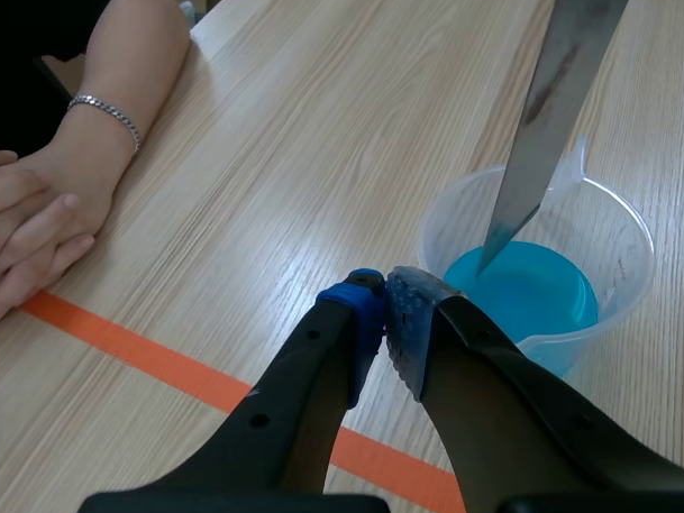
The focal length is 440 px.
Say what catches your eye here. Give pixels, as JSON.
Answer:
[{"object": "beaker", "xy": [617, 231]}, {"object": "plate", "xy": [562, 90]}]

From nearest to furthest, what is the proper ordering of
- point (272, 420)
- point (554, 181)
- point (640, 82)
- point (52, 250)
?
point (272, 420), point (554, 181), point (52, 250), point (640, 82)

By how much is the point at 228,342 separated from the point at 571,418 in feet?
0.82

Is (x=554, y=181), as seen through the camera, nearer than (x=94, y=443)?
Yes

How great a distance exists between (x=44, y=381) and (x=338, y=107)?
31.5 cm

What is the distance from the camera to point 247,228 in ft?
1.12

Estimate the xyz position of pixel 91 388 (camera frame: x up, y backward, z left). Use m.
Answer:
(-0.087, -0.287, 0.163)

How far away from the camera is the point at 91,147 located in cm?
37.8

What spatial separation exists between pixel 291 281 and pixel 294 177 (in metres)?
0.10

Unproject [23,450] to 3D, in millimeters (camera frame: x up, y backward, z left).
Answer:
(-120, -271, 197)

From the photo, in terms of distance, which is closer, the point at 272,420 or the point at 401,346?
the point at 272,420

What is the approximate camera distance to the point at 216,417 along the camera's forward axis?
0.847 feet

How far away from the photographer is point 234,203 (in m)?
0.36

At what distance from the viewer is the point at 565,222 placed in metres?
0.23

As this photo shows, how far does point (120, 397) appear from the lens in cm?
27.9

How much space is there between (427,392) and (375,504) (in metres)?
0.06

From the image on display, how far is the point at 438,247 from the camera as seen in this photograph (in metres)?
0.22

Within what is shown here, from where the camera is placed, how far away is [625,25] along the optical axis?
0.39 meters
